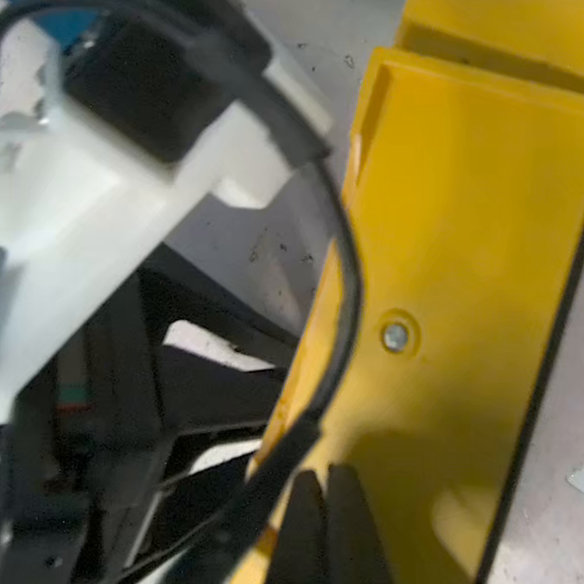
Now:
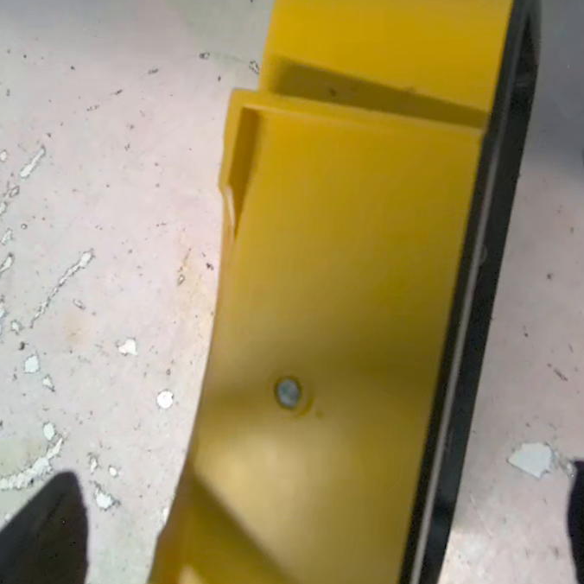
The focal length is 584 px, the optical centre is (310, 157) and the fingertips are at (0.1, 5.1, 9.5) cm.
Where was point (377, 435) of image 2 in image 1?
[482, 385]
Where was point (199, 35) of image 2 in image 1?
[298, 26]
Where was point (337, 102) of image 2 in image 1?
[473, 66]
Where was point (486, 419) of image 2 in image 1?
[548, 433]
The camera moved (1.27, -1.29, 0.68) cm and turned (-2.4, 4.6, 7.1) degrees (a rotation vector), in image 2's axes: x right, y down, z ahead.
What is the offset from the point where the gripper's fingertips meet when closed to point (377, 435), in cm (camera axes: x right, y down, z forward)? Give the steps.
Same point in image 1: (482, 385)
Lens distortion: small
With the camera's turn undone = (482, 385) rotated by (2.4, -4.6, -7.1) degrees = (454, 334)
Parallax in y = 334 - 435 = -101 px
Pixels from centre = 334 - 157 = 177 px
Depth = (focal length · move down - pixels from centre · move ahead) / parallax = (584 · (-1.29) - 177 · 0.68) / (-101) = (-753.36 - 120.36) / (-101) = -873.72 / (-101) = 8.7 cm
Right of the camera ≈ 1.0 cm
Down from the camera ≈ 3.8 cm
Offset = (right, down, depth) - fingertips = (1.0, 3.8, 8.7) - (0.1, 5.1, 9.5) = (0.9, -1.3, -0.8) cm
Between the fingers? maybe
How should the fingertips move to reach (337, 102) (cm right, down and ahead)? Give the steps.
Same point in image 1: (473, 66)
Lens distortion: small
With the camera's turn undone = (473, 66) rotated by (2.4, -4.6, -7.1) degrees = (411, 26)
Parallax in y = 26 - 102 = -76 px
Pixels from centre = 26 - 157 = -131 px
Depth = (focal length · move down - pixels from centre · move ahead) / parallax = (584 · (-1.29) - (-131) · 0.68) / (-76) = (-753.36 - (-89.08)) / (-76) = -664.28 / (-76) = 8.7 cm
Right of the camera = (x - centre x) · depth / focal length = (337 - 310) · 8.7 / 584 = 0.4 cm
Down from the camera = (y - centre y) · depth / focal length = (102 - 157) · 8.7 / 584 = -0.8 cm
Offset = (right, down, depth) - fingertips = (0.4, -0.8, 8.7) - (0.1, 5.1, 9.5) = (0.3, -5.9, -0.8) cm
Between the fingers? no
